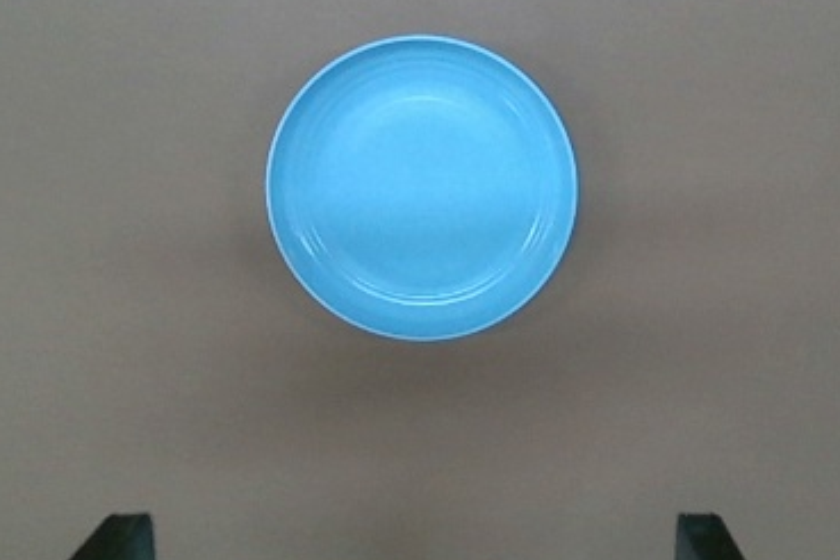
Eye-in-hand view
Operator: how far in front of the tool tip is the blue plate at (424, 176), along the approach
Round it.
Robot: 42 centimetres
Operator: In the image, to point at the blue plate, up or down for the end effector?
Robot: up
